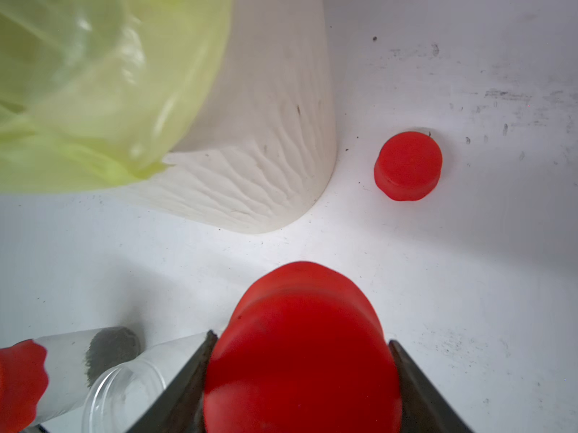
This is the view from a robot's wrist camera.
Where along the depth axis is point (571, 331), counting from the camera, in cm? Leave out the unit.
20.3
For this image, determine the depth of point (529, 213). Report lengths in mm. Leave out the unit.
233
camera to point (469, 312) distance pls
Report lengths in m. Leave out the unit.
0.229
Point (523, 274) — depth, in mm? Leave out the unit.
223
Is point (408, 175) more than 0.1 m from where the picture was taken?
Yes.
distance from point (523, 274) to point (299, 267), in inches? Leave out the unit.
10.1
